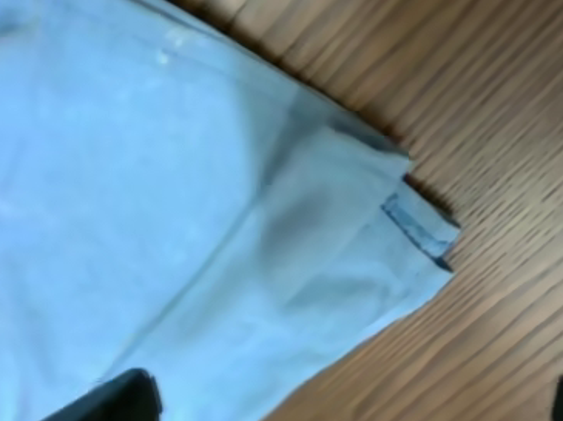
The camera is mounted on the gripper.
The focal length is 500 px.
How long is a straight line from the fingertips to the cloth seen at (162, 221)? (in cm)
Approximately 12.7 cm
